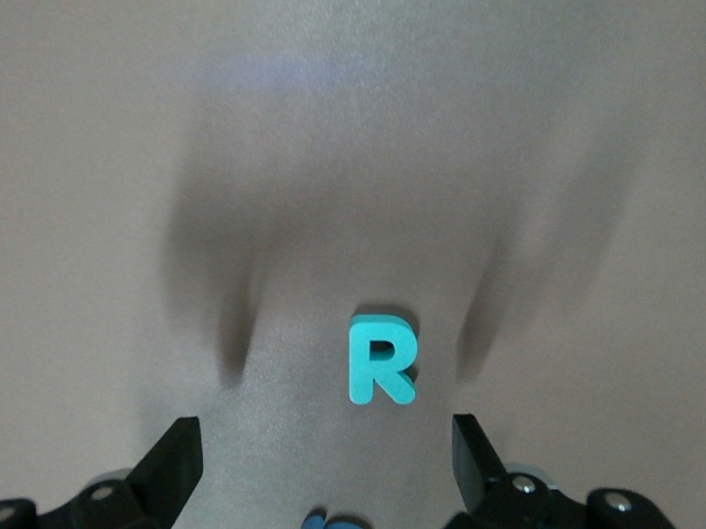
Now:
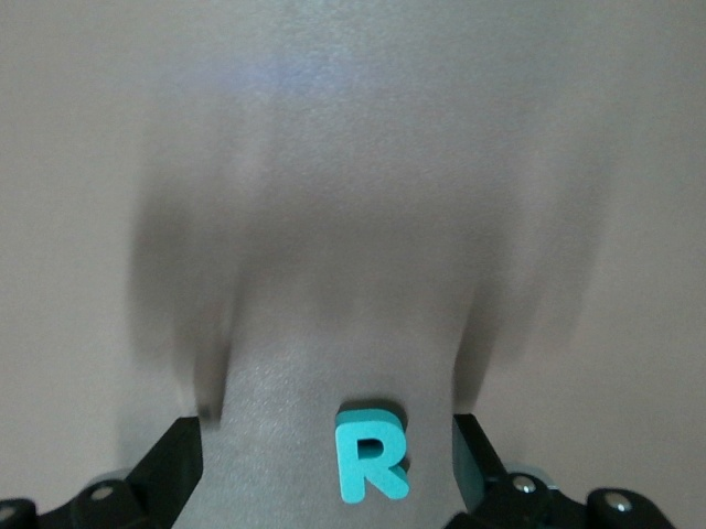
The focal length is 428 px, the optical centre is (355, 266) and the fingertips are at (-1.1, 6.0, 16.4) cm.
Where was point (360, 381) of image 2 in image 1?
[377, 286]
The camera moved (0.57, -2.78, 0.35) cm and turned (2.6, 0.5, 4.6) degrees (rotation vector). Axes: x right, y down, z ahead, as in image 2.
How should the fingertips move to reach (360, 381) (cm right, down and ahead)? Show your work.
Same point in image 1: (377, 286)
Lens distortion: small
With the camera's turn undone = (377, 286) rotated by (-2.6, -0.5, -4.6) degrees = (376, 304)
Disparity in y = 304 − 381 = -77 px
Pixels from centre = 304 − 266 = 38 px
Depth = (focal length × move down − pixels from centre × move ahead) / disparity = (428 × (-2.78) − 38 × 0.35) / (-77) = (-1189.84 − 13.3) / (-77) = -1203.14 / (-77) = 15.6 cm
Right of the camera = (x − centre x) × depth / focal length = (360 − 355) × 15.6 / 428 = 0.2 cm
Down from the camera = (y − centre y) × depth / focal length = (381 − 266) × 15.6 / 428 = 4.2 cm
From the fingertips = (right, down, depth) − fingertips = (0.2, 4.2, 15.6) − (-1.1, 6.0, 16.4) = (1.3, -1.8, -0.8) cm
Would closing now pinch that exact spot? no
